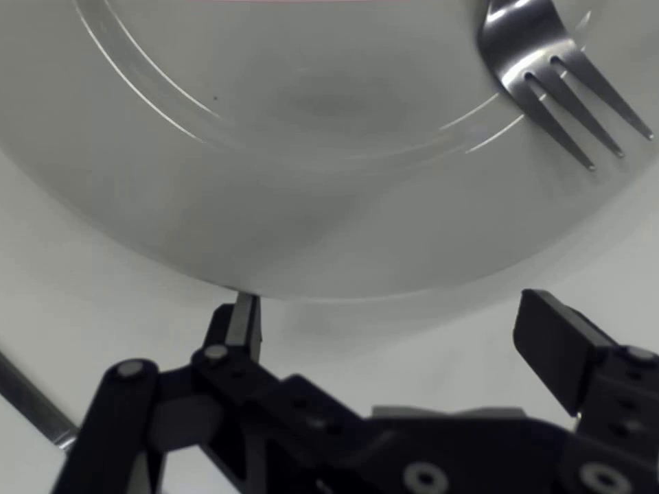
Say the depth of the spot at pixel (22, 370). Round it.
0.16 m.
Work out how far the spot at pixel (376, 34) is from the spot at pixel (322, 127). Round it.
0.03 m.
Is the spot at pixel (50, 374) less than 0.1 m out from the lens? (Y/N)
N.
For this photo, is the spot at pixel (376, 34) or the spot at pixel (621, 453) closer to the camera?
The spot at pixel (621, 453).
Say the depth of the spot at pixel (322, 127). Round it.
0.16 m.
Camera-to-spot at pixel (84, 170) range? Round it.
0.15 m.
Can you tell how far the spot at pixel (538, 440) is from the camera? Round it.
0.09 m.
